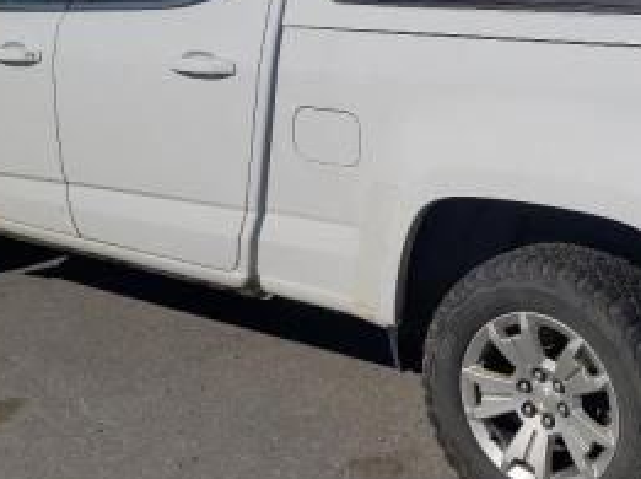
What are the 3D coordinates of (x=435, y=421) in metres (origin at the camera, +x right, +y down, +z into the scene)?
(0.34, 0.53, 3.50)

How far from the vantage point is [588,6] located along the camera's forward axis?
306 centimetres

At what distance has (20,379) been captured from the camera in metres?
4.59

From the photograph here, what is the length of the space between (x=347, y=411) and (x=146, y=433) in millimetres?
672

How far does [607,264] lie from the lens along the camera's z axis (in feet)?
10.2

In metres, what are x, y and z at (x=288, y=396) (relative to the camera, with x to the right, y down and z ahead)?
(-0.11, 0.56, 4.34)

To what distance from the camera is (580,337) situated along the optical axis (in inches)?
123

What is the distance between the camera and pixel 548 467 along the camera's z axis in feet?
10.9

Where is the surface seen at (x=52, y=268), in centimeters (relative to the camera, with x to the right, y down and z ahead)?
(-124, 13, 586)

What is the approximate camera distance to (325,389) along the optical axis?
4.39m

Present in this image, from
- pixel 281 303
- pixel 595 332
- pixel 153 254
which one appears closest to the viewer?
pixel 595 332

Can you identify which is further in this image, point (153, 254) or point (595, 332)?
point (153, 254)

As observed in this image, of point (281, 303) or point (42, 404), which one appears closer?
point (42, 404)

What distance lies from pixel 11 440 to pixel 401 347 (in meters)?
1.32

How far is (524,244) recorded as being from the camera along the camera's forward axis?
11.6 ft

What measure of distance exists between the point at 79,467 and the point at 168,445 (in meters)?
0.28

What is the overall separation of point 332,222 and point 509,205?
0.58 meters

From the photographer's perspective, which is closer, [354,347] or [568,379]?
[568,379]

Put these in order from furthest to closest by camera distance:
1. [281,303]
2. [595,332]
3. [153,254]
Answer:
[281,303]
[153,254]
[595,332]

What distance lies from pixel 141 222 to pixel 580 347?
1.73 metres

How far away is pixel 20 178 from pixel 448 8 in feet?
6.62

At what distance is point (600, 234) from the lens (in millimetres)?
3242

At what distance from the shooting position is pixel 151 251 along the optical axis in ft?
14.0
